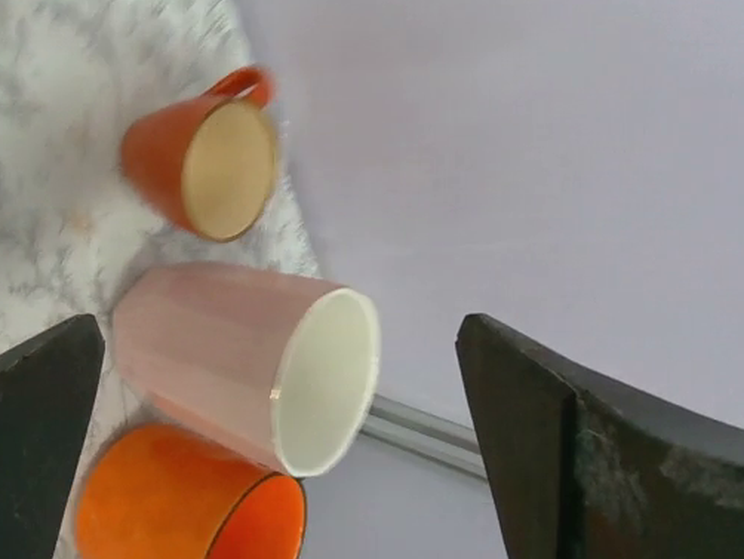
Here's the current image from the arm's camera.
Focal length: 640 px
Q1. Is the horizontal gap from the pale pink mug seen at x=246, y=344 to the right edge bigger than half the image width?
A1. Yes.

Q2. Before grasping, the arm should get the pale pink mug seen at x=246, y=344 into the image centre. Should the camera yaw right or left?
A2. Left.

